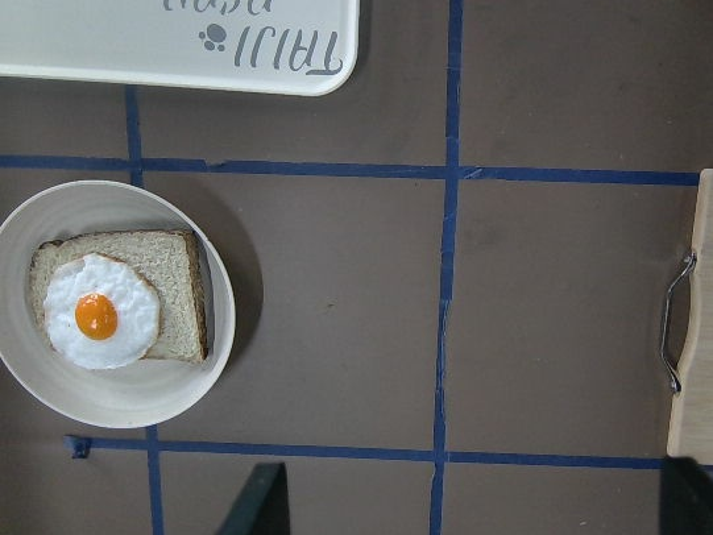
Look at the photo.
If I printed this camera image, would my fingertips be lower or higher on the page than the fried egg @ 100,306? Lower.
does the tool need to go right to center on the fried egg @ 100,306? No.
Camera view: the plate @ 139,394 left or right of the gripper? Left.
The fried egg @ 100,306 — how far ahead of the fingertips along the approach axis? 30.3 centimeters.
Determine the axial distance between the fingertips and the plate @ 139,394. 33.1 centimeters.
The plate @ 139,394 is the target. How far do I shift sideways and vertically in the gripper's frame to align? Left: 24.6 centimeters; down: 9.5 centimeters.
